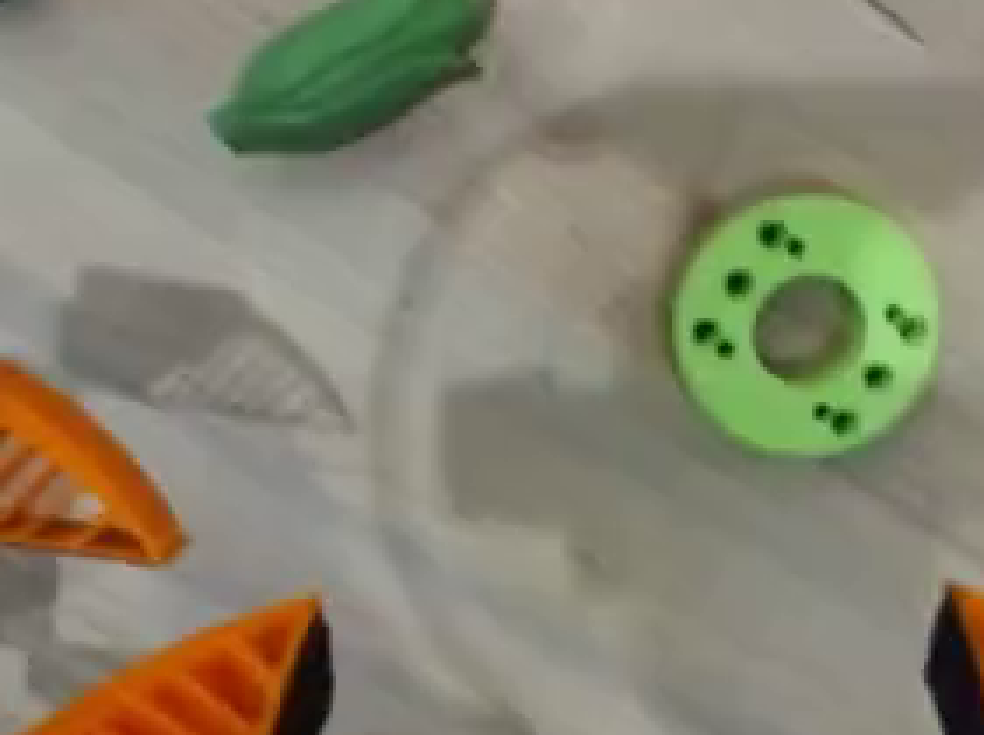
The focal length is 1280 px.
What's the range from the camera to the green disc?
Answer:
435 mm
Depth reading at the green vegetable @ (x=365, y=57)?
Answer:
391 mm
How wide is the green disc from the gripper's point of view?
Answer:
88 mm
